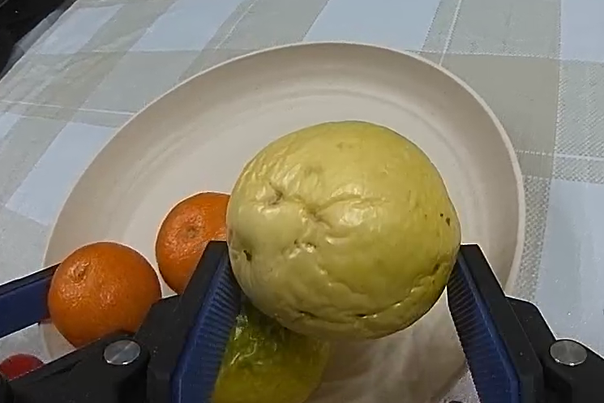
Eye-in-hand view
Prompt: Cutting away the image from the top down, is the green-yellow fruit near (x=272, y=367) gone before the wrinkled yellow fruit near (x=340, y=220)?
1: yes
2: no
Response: 2

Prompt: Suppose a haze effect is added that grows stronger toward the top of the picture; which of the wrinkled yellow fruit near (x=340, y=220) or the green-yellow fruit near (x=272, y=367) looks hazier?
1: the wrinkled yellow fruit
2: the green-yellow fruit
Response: 1

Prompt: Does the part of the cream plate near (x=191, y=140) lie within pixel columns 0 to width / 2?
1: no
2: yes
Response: 2

